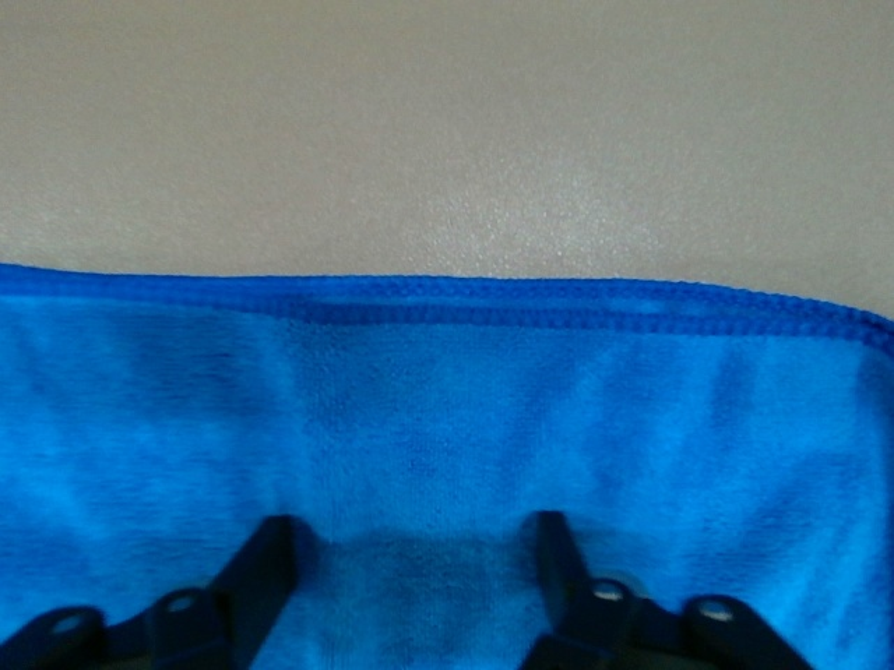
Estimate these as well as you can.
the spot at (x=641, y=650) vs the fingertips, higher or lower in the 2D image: lower
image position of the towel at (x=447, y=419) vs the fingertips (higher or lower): higher
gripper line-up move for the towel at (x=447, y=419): 1 centimetre right / 4 centimetres up
